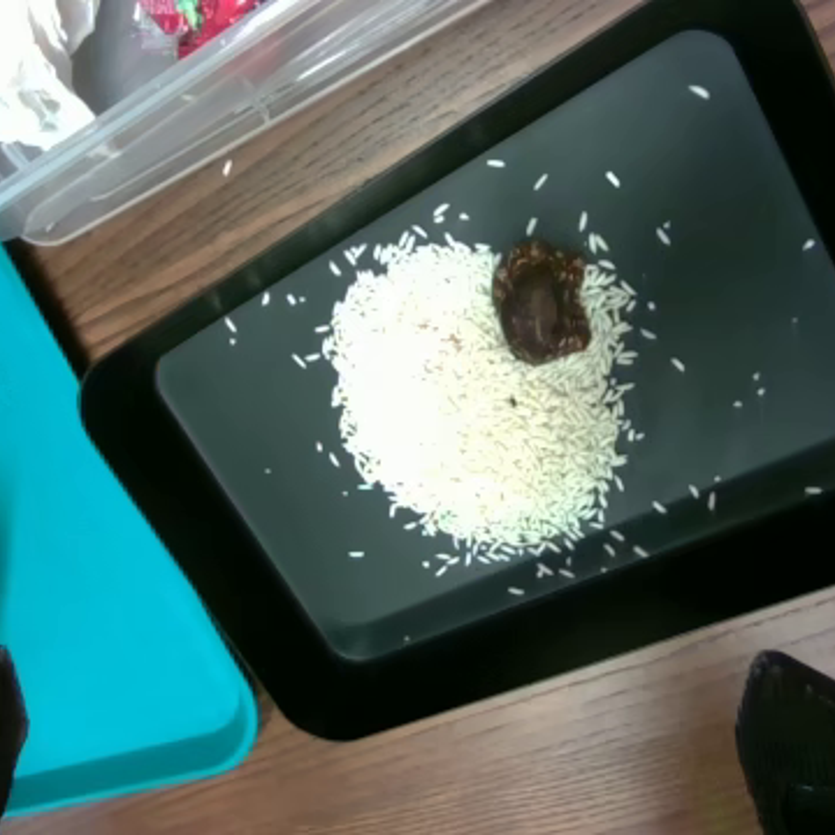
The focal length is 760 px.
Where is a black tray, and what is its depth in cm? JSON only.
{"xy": [374, 641], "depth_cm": 34.2}
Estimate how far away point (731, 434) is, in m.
0.271
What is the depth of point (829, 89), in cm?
19.6
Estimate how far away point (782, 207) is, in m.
0.242
